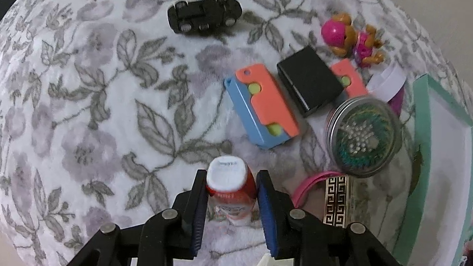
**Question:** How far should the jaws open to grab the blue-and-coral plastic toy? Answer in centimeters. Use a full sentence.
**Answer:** The true width of the blue-and-coral plastic toy is 3.9 centimeters.

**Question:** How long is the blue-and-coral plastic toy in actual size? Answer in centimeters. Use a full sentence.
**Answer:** In real life, the blue-and-coral plastic toy is about 6.9 centimeters long.

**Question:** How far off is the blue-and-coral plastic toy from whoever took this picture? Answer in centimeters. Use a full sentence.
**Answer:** Along the camera's viewing axis, the blue-and-coral plastic toy is 15.9 centimeters out.

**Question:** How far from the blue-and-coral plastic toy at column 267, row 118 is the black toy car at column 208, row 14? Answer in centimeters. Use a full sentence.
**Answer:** The actual distance between the black toy car at column 208, row 14 and the blue-and-coral plastic toy at column 267, row 118 is close to 11.7 centimeters.

